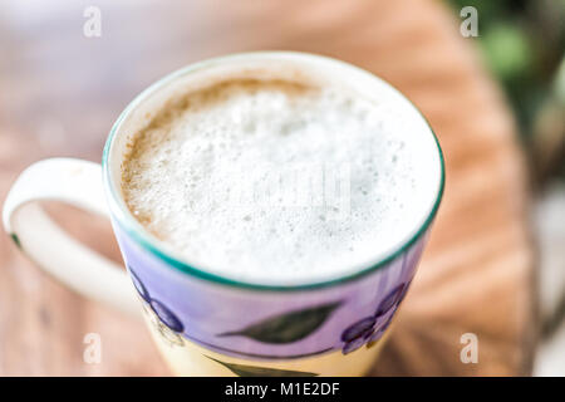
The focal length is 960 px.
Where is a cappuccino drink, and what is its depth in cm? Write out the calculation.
Location: (278, 173)
Edge pixels: (122, 168), (436, 179)
Size in the image = sqrt((436 - 122)^2 + (179 - 168)^2) = 314 px
Physical size: about 7.9 cm
Depth = focal length * physical size / size in the image = 960 * 7.9 / 314 = 24.2 cm
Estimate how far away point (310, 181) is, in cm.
23.8
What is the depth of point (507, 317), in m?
0.286
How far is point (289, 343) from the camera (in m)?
0.220
